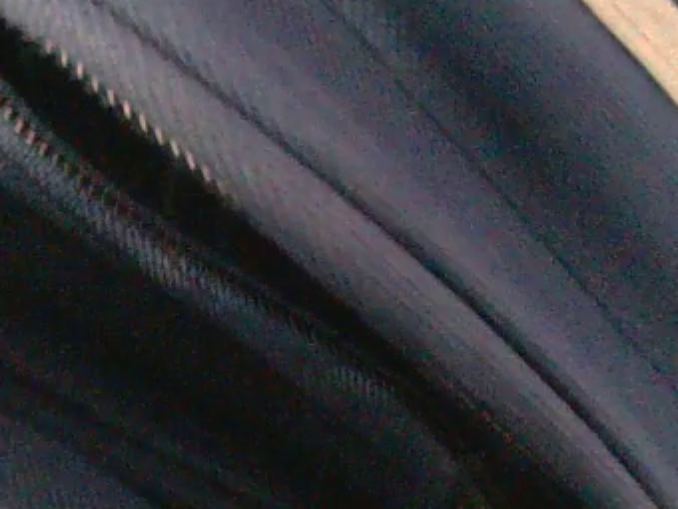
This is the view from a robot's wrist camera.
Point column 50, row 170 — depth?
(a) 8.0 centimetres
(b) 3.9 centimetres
a

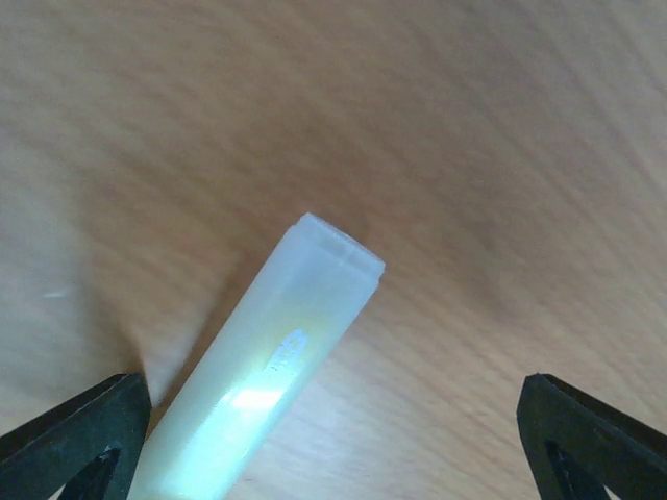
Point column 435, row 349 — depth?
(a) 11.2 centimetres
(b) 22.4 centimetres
a

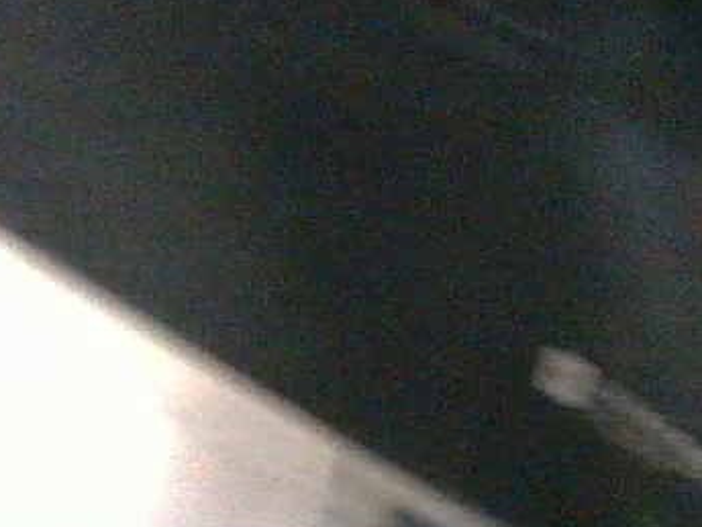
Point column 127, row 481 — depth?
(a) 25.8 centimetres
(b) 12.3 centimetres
b

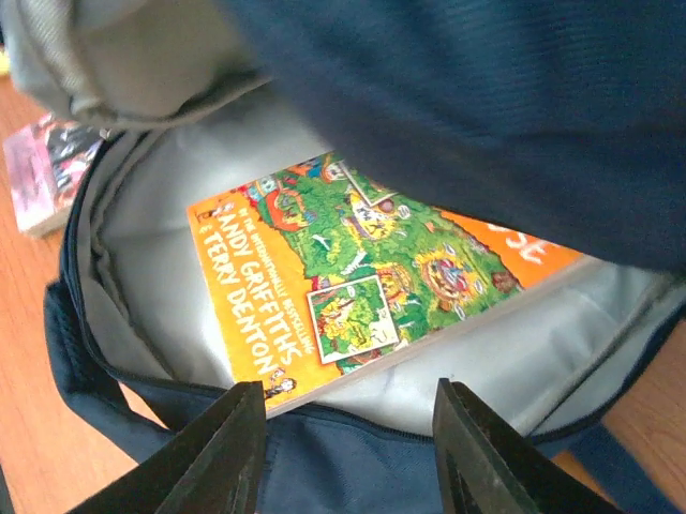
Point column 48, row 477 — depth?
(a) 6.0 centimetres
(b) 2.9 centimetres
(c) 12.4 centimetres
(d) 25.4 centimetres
d

